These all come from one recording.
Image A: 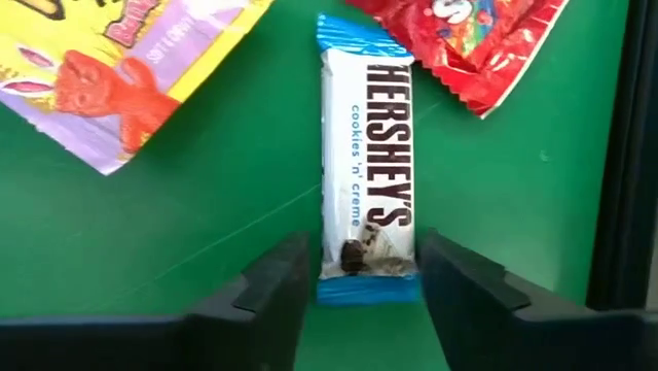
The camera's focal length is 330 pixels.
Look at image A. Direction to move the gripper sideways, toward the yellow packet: left.
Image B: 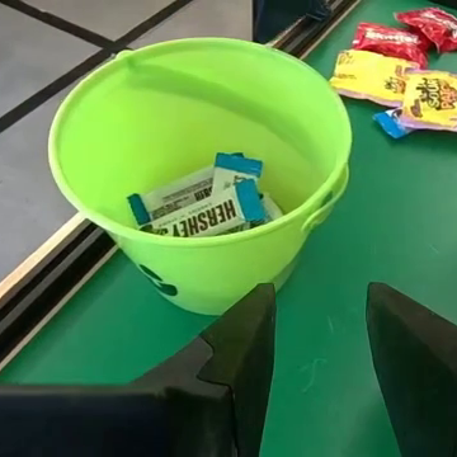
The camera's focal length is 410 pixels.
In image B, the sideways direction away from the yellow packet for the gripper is left.
